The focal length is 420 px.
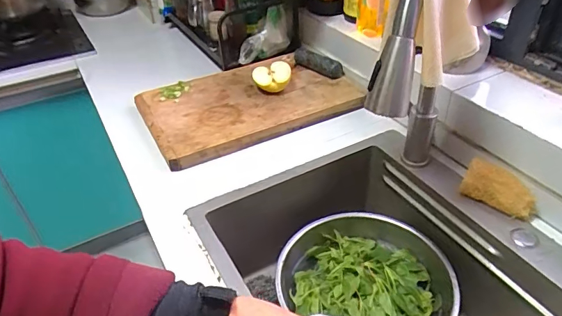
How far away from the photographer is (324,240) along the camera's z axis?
2.650 feet

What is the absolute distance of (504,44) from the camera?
829mm

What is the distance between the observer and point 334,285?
71.3cm

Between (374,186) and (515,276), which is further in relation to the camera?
(374,186)

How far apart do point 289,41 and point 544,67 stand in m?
0.583

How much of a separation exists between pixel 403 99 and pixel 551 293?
13.79 inches

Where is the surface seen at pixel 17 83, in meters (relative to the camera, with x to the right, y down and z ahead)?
(-0.685, -0.194, 1.095)

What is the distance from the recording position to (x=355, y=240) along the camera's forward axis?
2.691 feet

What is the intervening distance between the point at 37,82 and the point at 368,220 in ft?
3.013

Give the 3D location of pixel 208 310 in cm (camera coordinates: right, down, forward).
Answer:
(-4.8, 10.1, 27.8)

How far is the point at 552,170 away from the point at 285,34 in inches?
27.19

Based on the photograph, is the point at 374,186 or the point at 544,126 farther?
the point at 374,186

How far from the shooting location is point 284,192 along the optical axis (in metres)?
0.757

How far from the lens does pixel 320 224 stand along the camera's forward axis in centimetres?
80.1

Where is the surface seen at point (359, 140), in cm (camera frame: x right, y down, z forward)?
(16.0, -3.6, 86.0)

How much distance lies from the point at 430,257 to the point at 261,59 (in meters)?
0.621

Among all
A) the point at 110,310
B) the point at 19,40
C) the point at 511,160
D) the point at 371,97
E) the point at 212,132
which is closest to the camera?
the point at 110,310

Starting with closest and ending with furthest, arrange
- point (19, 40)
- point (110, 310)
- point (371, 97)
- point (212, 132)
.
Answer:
point (110, 310) → point (371, 97) → point (212, 132) → point (19, 40)

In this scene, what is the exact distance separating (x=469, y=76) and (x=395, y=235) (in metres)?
0.342

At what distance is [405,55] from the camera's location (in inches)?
19.57

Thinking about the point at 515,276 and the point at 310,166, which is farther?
the point at 310,166

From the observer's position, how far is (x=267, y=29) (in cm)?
107.3

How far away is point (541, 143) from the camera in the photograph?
65.7cm
